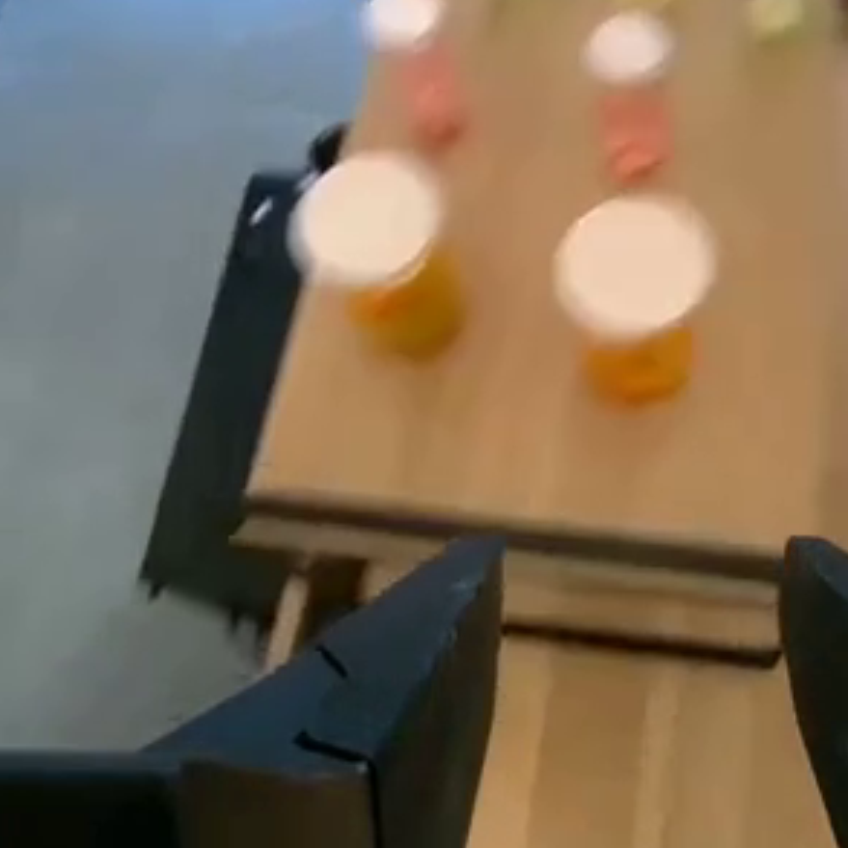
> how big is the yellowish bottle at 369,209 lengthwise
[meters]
0.069 m
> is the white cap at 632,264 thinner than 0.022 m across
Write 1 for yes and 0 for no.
0
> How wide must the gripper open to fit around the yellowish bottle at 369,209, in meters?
0.045 m
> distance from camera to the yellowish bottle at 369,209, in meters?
0.309 m
